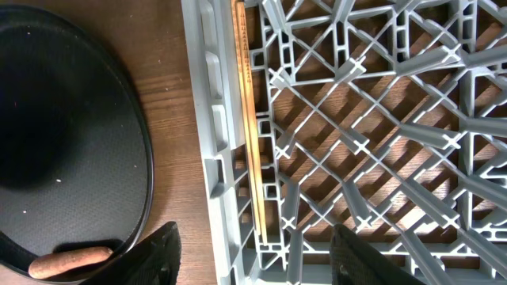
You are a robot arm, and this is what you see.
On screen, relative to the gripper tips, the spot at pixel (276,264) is lower.
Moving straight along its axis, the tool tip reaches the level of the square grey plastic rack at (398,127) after 5.9 in.
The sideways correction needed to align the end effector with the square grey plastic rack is 5.4 in right.
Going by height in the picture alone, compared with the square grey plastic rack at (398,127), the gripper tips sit lower.
